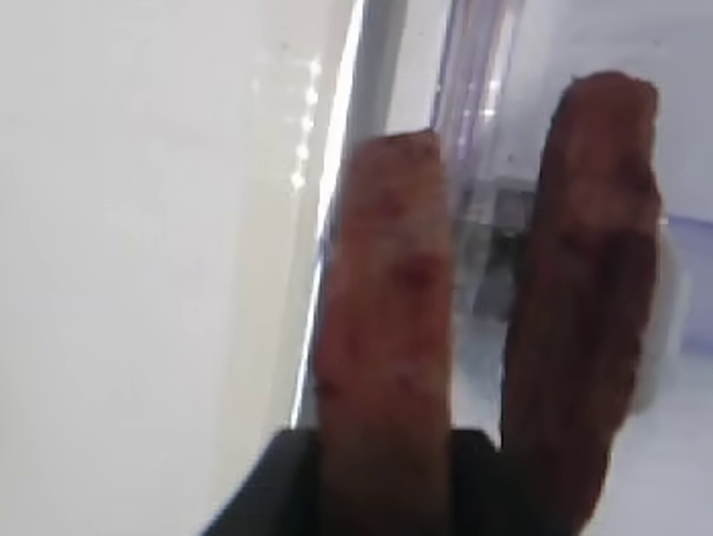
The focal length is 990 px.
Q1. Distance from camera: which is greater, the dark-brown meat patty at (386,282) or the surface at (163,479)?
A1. The surface at (163,479).

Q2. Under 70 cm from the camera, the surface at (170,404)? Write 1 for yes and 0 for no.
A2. 1

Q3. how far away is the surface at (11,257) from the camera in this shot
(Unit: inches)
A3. 10.2 in.

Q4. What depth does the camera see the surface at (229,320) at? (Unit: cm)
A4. 25.6 cm.

